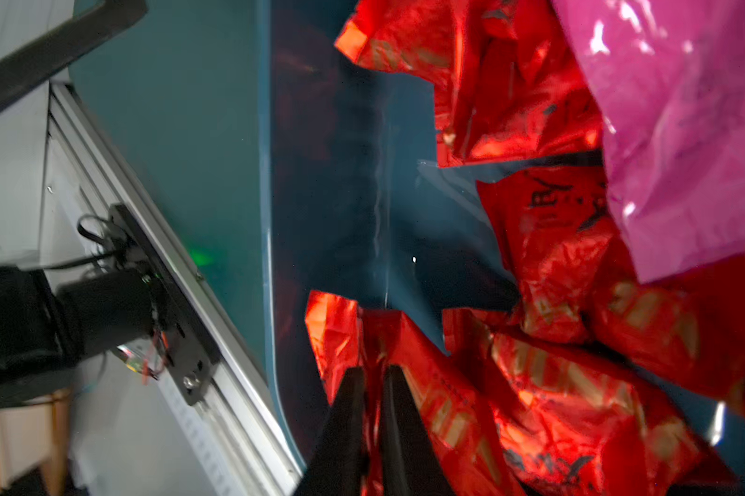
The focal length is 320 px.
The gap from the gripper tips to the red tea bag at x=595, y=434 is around 0.075 meters.
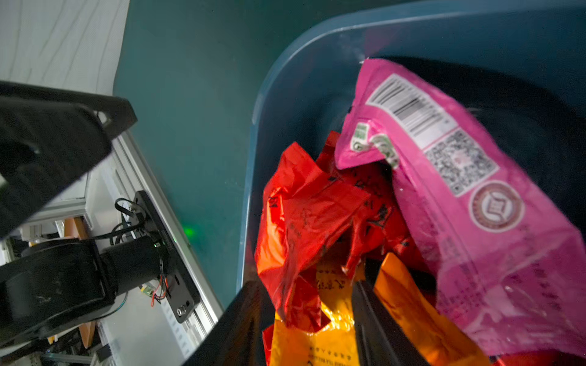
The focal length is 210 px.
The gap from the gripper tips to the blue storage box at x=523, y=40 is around 0.130 meters.
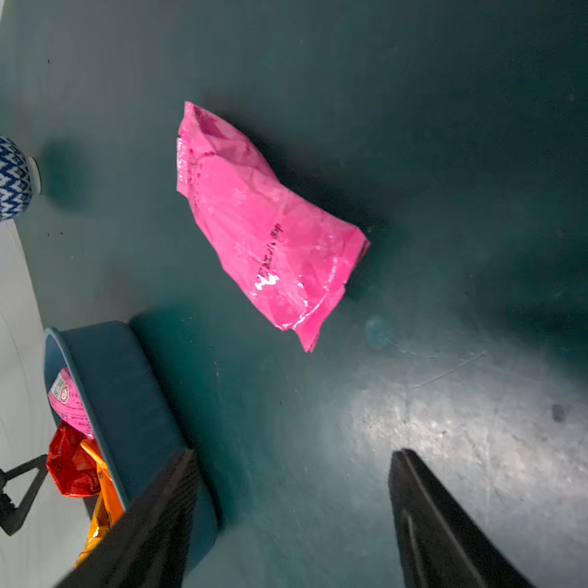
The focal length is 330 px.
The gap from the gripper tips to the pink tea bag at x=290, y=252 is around 0.079 meters.
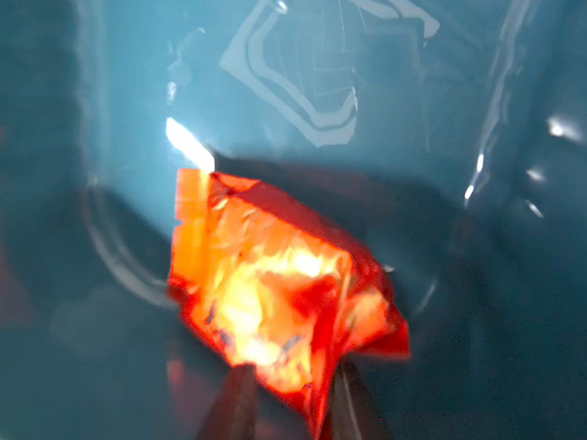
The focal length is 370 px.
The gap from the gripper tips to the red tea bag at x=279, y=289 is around 0.025 meters.
